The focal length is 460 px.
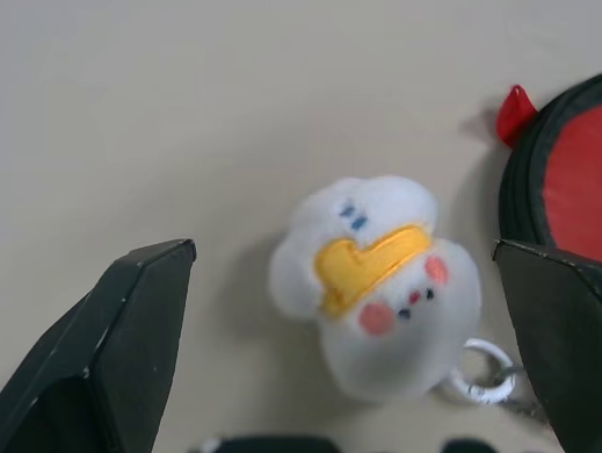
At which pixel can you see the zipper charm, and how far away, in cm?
(378,283), 12.3 cm

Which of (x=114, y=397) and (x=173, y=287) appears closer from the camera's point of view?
(x=114, y=397)

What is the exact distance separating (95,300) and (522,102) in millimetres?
180

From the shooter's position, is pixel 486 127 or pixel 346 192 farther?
pixel 486 127

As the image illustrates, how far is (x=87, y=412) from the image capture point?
0.199 feet

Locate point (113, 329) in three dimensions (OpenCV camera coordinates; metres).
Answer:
(-0.027, 0.015, 0.065)

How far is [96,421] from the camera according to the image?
0.062 m

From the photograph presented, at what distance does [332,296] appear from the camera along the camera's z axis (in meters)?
0.129

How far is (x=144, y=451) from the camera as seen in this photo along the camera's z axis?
0.073m

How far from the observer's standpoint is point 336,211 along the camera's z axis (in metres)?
0.134

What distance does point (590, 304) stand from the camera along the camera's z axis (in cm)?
7.0

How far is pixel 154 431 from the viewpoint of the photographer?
0.254 ft

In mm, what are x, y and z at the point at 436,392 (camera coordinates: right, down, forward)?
(42, 51, 140)

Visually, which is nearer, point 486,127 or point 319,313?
point 319,313

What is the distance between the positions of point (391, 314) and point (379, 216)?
0.028m

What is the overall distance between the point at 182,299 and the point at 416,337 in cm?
6.3

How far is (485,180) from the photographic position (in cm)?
18.8
